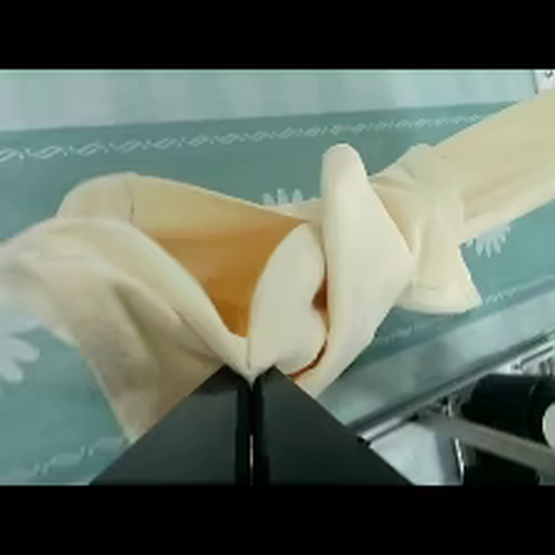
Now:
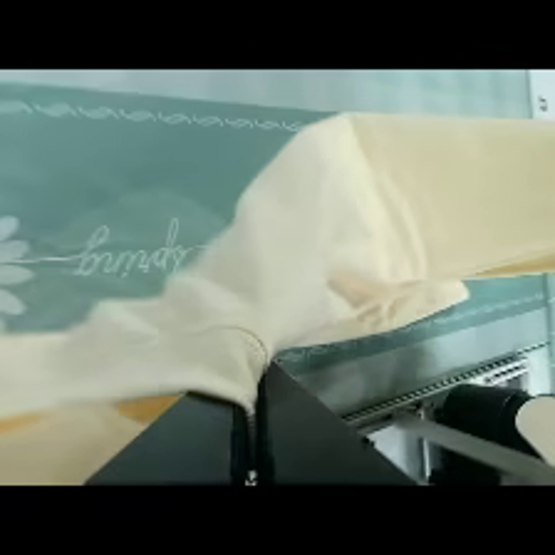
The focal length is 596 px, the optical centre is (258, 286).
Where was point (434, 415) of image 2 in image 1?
[462, 410]
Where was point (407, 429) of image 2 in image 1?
[437, 425]
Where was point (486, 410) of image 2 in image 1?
[516, 399]
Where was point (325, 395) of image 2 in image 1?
[350, 400]
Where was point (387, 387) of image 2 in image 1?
[413, 385]
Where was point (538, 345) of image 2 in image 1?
out of view
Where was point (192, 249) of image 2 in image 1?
hidden
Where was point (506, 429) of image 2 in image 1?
[538, 418]
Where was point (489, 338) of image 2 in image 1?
[515, 322]
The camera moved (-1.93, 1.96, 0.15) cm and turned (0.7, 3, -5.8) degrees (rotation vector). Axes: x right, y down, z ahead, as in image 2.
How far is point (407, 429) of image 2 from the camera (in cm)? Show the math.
Match in image 1: (437, 425)
Lens distortion: small
Without the rotation = (437, 425) rotated by (-0.7, -3, 5.8) degrees = (389, 446)
Parallax in x = 389 - 407 = -18 px
Pixels from centre = 389 - 258 = 131 px
Depth = (focal length · move right - pixels from centre · move ahead) / parallax = (596 · (-1.93) - 131 · 0.15) / (-18) = (-1150.28 - 19.65) / (-18) = -1169.93 / (-18) = 65.0 cm
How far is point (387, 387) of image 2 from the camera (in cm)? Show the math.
Match in image 1: (413, 385)
Lens distortion: small
Without the rotation = (413, 385) rotated by (-0.7, -3, 5.8) degrees = (369, 405)
Parallax in x = 369 - 387 = -18 px
Pixels from centre = 369 - 258 = 111 px
Depth = (focal length · move right - pixels from centre · move ahead) / parallax = (596 · (-1.93) - 111 · 0.15) / (-18) = (-1150.28 - 16.65) / (-18) = -1166.93 / (-18) = 64.8 cm
